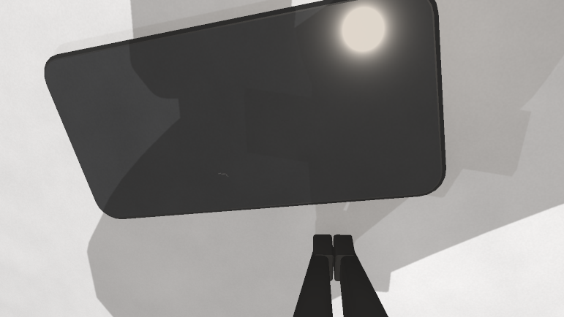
Does the hand's line of travel pass the phone at a distance of 2 inches or less? no
Does the hand's line of travel pass the spot at (140, 316) at a distance of 2 inches or less? no
Does the hand's line of travel pass the spot at (197, 283) at a distance of 1.4 inches or less? no
Relative to my gripper, is the spot at (59, 230) on the left or the right? Left.
